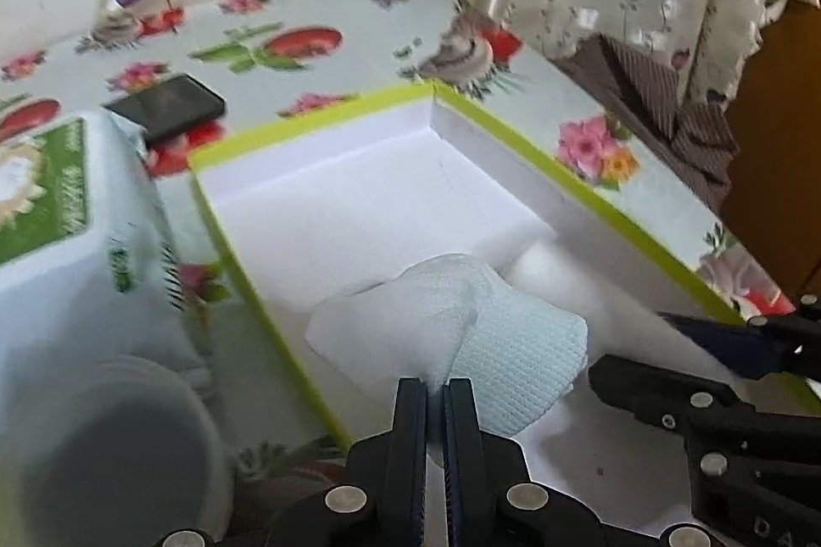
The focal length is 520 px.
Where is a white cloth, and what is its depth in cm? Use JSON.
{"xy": [442, 322], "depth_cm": 12.5}
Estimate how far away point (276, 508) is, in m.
0.158
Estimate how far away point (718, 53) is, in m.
0.706
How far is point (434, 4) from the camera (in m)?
0.385
